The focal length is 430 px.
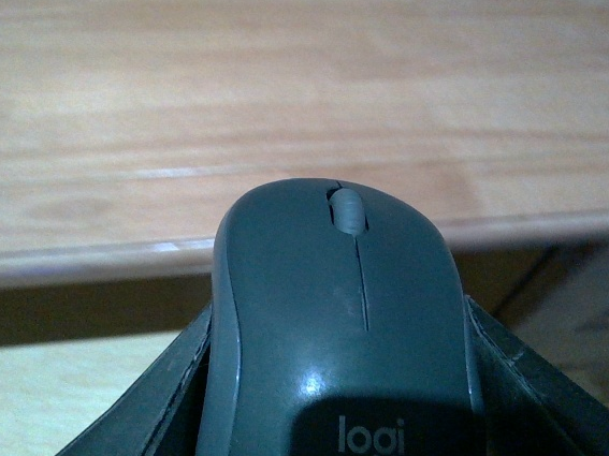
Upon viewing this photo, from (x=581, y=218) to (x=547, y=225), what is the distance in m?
0.018

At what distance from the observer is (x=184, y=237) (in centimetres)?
18.0

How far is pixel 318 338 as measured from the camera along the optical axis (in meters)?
0.074

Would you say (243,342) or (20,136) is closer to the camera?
(243,342)

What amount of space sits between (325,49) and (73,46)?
0.163 m

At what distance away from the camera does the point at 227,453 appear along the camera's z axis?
0.067 m

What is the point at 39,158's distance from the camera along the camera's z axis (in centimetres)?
20.4

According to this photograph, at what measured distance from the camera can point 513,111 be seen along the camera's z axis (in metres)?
0.247

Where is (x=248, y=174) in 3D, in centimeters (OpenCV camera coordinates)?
(-2.7, -2.6, 20.5)

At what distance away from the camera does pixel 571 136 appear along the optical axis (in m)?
0.235

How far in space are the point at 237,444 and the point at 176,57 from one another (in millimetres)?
255

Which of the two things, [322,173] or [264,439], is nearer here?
[264,439]

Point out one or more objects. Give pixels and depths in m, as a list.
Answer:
- mouse (338,325): 0.076 m

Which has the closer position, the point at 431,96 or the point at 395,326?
the point at 395,326

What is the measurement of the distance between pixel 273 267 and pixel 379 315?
22 mm

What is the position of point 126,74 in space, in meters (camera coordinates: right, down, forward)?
(-0.107, -0.092, 0.252)

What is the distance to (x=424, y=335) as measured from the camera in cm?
8.0

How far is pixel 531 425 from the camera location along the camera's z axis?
0.072 m
